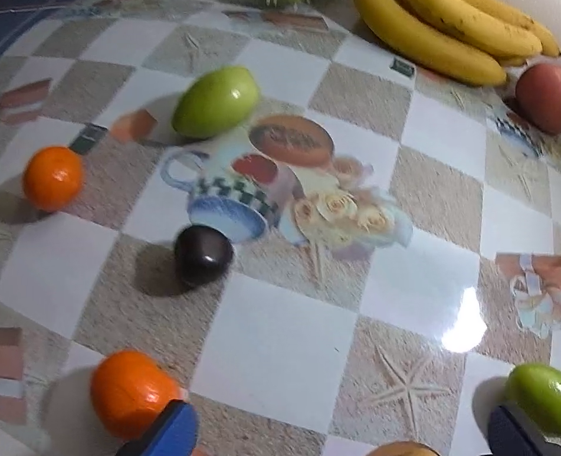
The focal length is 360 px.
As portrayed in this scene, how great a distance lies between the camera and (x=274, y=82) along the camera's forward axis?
0.248m

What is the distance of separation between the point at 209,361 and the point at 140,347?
0.035 metres

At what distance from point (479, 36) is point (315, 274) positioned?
0.832ft

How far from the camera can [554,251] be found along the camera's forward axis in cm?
21.1

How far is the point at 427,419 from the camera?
0.498 ft

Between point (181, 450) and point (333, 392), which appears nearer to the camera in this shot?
point (181, 450)

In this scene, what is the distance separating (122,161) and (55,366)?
122mm

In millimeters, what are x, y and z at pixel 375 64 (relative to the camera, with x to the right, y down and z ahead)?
(72, -140, 274)

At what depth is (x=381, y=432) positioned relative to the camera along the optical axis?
0.148 meters

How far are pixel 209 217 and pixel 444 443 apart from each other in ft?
0.565

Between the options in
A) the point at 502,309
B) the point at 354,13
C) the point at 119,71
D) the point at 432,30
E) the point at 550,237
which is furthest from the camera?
the point at 354,13

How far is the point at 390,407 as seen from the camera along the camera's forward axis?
154mm

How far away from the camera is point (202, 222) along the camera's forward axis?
0.631 feet

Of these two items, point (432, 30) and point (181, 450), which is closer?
point (181, 450)

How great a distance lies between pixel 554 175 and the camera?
24.8 centimetres

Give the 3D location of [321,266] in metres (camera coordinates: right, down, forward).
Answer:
(0.021, 0.020, 0.187)

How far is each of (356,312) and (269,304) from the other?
1.74 inches

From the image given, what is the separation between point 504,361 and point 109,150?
0.273 metres

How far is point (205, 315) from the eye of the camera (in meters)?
0.169

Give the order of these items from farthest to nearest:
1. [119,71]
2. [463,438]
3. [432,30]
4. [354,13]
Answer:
[354,13]
[432,30]
[119,71]
[463,438]

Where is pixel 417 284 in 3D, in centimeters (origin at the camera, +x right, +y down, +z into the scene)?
(7.5, 3.0, 18.7)

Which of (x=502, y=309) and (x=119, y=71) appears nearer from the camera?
(x=502, y=309)

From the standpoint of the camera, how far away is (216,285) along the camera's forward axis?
177mm
